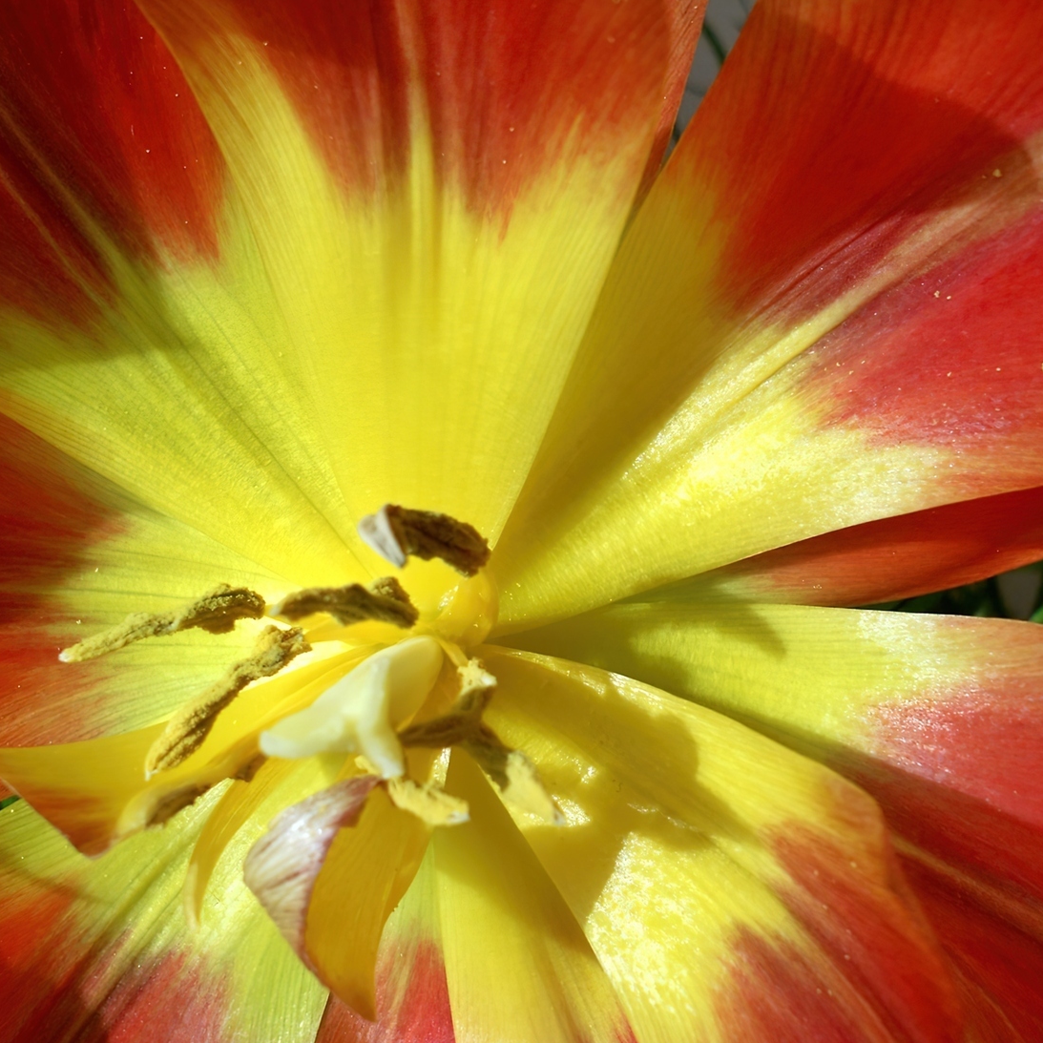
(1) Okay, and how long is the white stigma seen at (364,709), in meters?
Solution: Around 0.014 m long.
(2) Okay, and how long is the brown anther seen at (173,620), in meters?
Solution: Around 0.016 m long.
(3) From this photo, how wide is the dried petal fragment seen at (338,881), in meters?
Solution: Around 0.012 m across.
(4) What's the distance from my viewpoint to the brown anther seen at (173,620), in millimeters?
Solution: Roughly 131 mm.
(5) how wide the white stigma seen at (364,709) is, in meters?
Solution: roughly 0.008 m
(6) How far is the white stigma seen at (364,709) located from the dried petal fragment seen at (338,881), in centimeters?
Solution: roughly 1.3 cm
